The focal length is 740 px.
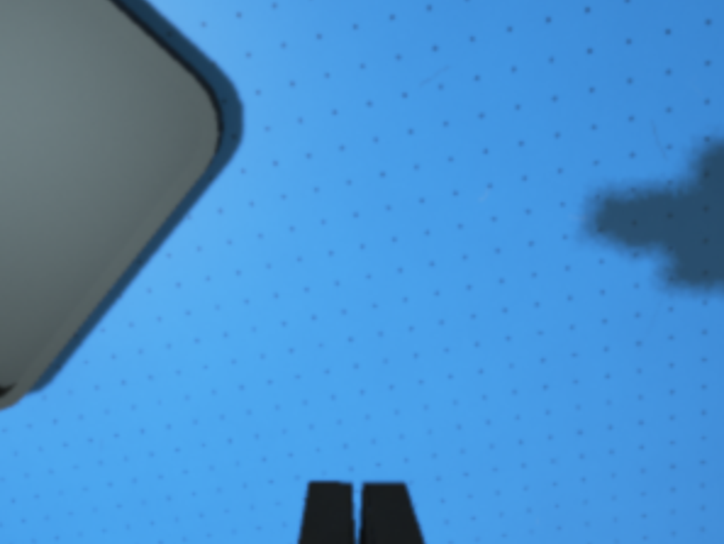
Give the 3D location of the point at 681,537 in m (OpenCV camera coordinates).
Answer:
(0.164, 0.139, 0.379)

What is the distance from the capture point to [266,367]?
1.135 feet

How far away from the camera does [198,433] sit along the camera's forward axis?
0.357m

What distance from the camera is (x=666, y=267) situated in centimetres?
33.2

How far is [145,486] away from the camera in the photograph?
0.368m

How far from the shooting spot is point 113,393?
350mm

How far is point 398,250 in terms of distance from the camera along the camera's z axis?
1.077 feet

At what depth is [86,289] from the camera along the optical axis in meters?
0.329

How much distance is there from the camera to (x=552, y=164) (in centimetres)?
31.8

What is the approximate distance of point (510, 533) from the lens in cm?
37.8
